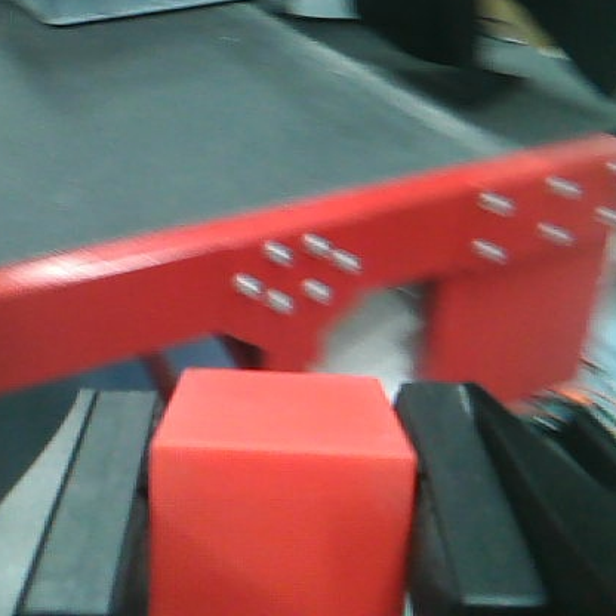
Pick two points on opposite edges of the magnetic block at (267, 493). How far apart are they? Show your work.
Actual size ≈ 3.3 cm
Edge pixels: (150, 493), (413, 493)
Size in the image = 413 − 150 = 263 px
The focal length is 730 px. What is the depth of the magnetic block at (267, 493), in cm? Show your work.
Depth = focal length × actual size ÷ size in the image = 730 × 3.3 ÷ 263 = 9.2 cm
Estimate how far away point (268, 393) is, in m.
0.11
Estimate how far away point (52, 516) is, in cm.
8.3
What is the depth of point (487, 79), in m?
1.02
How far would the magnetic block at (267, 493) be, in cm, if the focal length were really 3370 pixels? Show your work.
Depth = focal length × actual size ÷ size in the image = 3370 × 3.3 ÷ 263 = 42.3 cm
